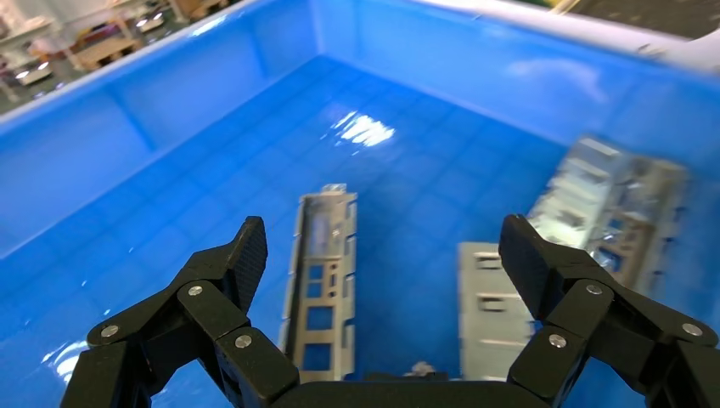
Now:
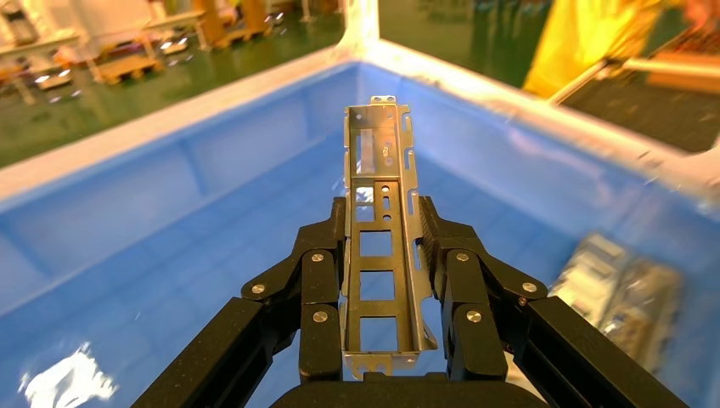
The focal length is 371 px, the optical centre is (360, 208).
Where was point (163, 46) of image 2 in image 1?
[139, 24]
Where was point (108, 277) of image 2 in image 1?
[54, 247]
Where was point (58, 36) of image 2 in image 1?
[28, 27]
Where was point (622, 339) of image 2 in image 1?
[619, 246]
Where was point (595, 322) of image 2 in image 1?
[588, 231]
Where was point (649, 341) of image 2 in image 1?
[651, 243]
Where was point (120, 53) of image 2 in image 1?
[97, 37]
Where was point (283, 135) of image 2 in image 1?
[232, 76]
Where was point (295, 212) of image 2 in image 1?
[252, 157]
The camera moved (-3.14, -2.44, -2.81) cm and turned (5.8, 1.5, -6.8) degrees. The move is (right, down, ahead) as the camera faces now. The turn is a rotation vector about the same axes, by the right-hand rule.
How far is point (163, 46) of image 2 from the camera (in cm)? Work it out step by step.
Same point in image 1: (139, 24)
Lens distortion: small
Corrected for the turn = (139, 24) rotated by (-5.8, -1.5, 6.8) degrees = (157, 42)
Disparity in x = 157 - 163 = -6 px, too small to triangulate
Estimated depth ≈ 304.9 cm
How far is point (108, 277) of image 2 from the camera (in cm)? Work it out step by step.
Same point in image 1: (54, 247)
Lens distortion: small
Corrected for the turn = (54, 247) rotated by (-5.8, -1.5, 6.8) degrees = (29, 248)
Disparity in x = 29 - 108 = -79 px
Pixels from centre = 29 - 360 = -331 px
Depth = (focal length * move right - pixels from centre * move ahead) / disparity = (371 * (-3.14) - (-331) * (-2.81)) / (-79) = (-1164.94 - 930.11) / (-79) = -2095.05 / (-79) = 26.5 cm
